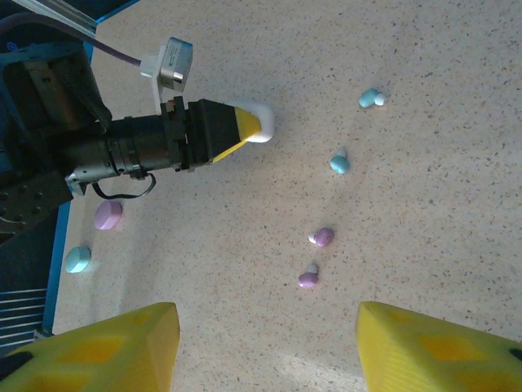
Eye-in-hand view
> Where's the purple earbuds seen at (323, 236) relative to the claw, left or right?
right
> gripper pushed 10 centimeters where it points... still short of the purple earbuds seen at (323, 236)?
yes
